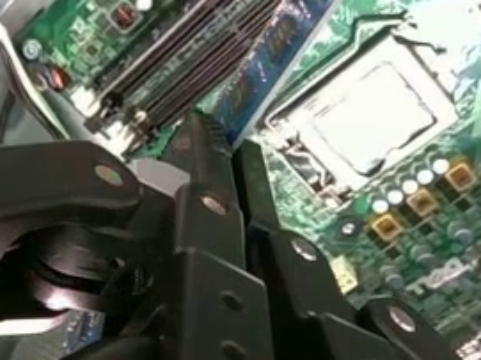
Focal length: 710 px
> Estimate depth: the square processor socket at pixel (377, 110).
Roughly 10.9 inches
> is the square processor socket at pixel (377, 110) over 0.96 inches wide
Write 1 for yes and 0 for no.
1
